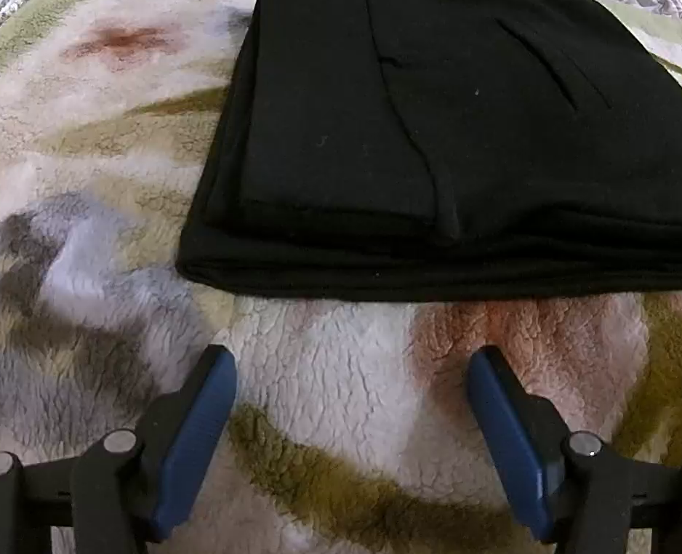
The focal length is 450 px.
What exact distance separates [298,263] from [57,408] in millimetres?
77

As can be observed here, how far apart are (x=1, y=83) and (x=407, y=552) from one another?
9.85 inches

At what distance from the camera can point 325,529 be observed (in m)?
0.091

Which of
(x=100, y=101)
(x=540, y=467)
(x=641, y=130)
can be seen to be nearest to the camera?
(x=540, y=467)

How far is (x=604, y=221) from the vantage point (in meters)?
0.104

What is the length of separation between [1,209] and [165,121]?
75 mm

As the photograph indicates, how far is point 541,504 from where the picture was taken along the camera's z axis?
6.5 cm

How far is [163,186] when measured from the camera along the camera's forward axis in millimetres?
143

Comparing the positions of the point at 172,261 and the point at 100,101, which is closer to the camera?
the point at 172,261

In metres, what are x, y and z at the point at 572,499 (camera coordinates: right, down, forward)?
(0.040, 0.040, 0.064)

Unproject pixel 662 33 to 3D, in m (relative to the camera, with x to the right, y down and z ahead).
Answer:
(0.272, -0.197, 0.262)

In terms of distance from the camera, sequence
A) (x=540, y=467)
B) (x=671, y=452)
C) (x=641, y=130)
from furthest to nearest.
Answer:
1. (x=641, y=130)
2. (x=671, y=452)
3. (x=540, y=467)

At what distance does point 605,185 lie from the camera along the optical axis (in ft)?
0.362

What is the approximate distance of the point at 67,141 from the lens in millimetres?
148

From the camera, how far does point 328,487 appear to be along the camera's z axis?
9.8 cm

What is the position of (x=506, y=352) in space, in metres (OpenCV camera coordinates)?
(0.046, 0.022, 0.119)

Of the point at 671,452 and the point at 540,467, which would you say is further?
the point at 671,452

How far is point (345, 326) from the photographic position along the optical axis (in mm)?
125

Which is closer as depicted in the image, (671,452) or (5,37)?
(671,452)

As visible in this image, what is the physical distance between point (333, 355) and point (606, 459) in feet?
0.242

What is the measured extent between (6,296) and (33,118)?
0.296 feet

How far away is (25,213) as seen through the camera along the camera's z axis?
0.129m

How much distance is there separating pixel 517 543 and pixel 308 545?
4.9 cm
